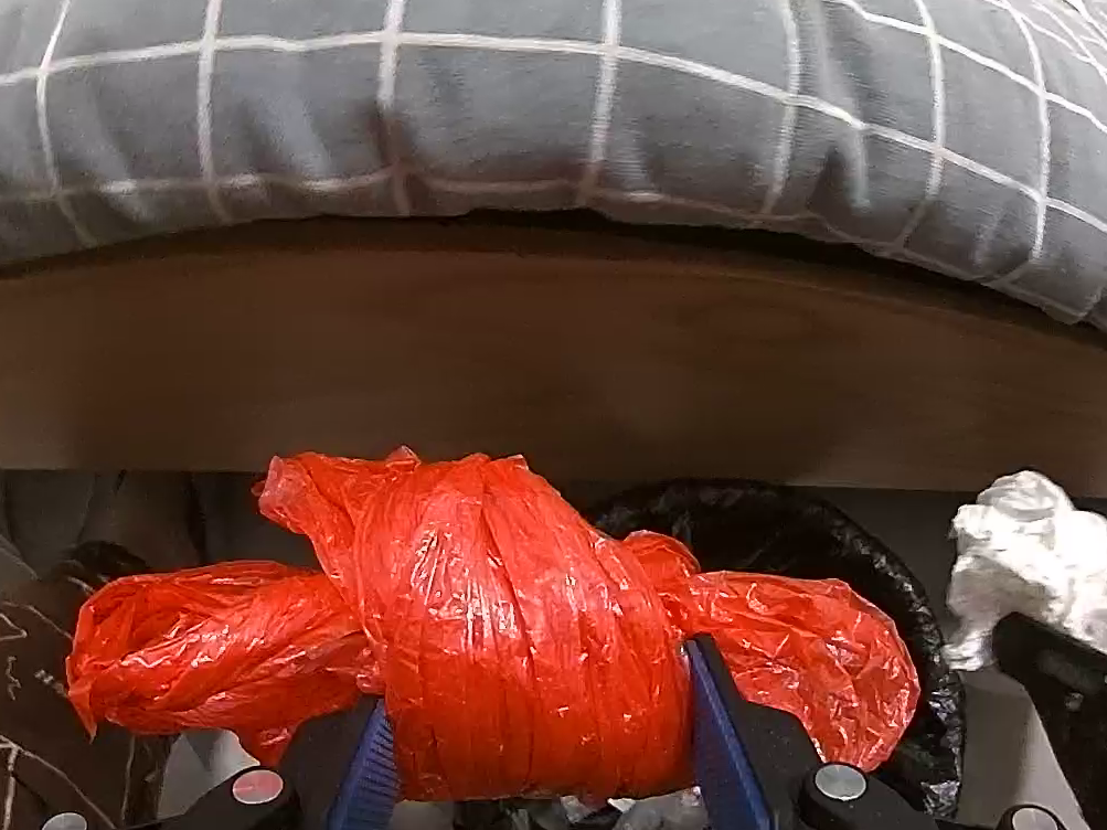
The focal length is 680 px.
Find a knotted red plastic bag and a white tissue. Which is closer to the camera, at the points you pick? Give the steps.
Knotted red plastic bag: at (518, 641), depth ≈ 9.5 cm
White tissue: at (1039, 556), depth ≈ 14.4 cm
Comparison: 9.5 < 14.4
Closer to the camera: knotted red plastic bag
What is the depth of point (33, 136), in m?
0.120
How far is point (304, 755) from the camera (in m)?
0.081
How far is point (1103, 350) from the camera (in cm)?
23.4
